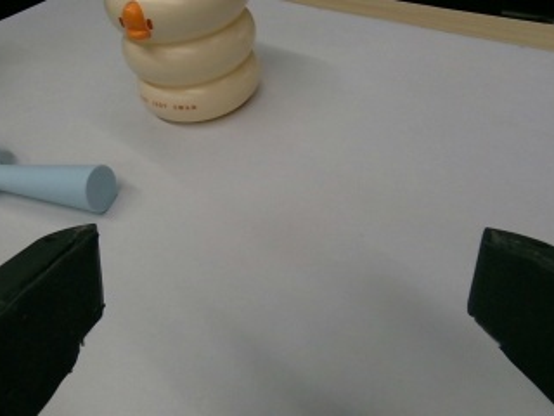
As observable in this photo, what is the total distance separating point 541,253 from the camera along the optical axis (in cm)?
7.0

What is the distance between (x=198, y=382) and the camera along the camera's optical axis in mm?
168

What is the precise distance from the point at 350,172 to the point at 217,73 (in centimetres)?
11.7

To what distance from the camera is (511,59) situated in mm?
317

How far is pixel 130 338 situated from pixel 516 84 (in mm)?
318

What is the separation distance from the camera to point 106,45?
0.408 meters

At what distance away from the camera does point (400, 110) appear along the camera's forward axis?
0.286m

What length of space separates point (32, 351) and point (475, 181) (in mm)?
240

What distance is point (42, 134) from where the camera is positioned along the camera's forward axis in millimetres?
307

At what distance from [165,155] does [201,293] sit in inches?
4.82

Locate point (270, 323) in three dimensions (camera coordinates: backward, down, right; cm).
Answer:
(-18.4, 5.6, -0.3)

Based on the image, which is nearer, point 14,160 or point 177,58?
point 177,58

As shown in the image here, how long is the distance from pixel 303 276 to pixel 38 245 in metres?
0.144

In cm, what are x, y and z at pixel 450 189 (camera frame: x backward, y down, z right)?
(-23.1, -1.1, 10.2)

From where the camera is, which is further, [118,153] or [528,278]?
[118,153]

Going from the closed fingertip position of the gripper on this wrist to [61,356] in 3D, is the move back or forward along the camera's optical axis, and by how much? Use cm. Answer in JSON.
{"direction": "back", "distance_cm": 4.4}

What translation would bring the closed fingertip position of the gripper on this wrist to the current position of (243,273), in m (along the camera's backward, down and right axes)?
(-0.091, 0.027, -0.018)

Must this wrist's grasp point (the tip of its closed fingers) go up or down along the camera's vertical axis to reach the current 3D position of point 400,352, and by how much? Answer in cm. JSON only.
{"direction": "down", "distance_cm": 5.6}

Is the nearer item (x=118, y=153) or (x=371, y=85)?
(x=118, y=153)

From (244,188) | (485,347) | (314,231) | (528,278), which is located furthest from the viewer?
(244,188)

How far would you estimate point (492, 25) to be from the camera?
0.381m

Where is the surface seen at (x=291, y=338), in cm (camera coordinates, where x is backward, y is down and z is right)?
(-17.8, 6.2, 0.7)

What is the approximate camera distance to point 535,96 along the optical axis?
28.4cm

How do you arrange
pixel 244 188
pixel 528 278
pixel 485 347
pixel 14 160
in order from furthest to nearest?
pixel 14 160
pixel 244 188
pixel 485 347
pixel 528 278

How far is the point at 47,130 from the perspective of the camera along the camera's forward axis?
311 mm

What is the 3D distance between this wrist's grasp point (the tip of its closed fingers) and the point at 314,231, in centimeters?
10.9

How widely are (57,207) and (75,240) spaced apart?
0.204m
